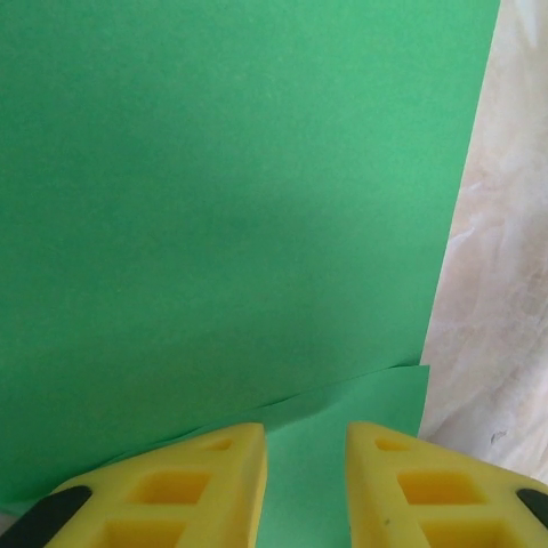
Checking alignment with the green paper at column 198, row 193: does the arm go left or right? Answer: For the green paper at column 198, row 193, it's left.
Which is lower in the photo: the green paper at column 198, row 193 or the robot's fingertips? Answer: The robot's fingertips are lower in the photo.
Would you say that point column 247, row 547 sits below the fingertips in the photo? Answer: Yes.
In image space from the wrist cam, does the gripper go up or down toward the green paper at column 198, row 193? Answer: Shift up, then it points at the green paper at column 198, row 193.
